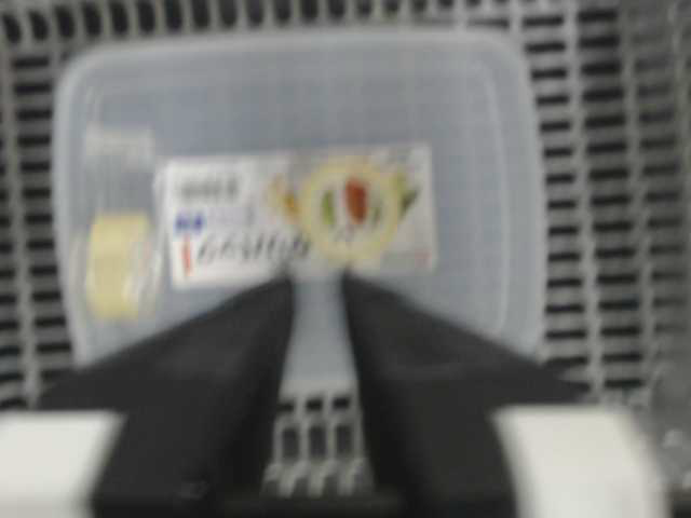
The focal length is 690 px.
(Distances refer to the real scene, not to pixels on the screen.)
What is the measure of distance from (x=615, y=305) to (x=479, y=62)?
15.8 cm

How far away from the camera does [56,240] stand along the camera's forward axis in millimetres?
300

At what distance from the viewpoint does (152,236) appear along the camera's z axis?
292 millimetres

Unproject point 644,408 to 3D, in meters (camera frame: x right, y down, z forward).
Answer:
(0.041, 0.020, 0.090)

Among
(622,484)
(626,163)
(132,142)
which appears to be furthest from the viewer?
(626,163)

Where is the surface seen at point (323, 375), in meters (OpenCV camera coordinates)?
(-0.004, 0.054, 0.305)

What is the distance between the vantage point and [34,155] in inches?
12.21

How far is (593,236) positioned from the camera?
36.9 cm

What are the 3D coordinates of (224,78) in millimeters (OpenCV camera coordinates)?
(-48, -78, 303)

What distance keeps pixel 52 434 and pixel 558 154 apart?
0.312 m

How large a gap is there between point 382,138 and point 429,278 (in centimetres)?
6.5

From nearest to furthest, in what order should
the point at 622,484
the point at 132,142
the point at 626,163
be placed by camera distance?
1. the point at 622,484
2. the point at 132,142
3. the point at 626,163

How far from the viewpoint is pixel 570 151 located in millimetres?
357

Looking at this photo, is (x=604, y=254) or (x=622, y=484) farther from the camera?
(x=604, y=254)

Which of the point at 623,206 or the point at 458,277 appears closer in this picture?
the point at 458,277

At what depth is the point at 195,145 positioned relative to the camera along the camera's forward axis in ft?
0.994

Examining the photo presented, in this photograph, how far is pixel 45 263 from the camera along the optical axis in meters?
0.319

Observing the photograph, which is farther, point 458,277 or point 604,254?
point 604,254

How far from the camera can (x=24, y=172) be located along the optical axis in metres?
0.311

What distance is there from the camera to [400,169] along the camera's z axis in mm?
301

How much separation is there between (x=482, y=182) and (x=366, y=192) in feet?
0.167

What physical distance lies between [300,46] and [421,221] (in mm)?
94
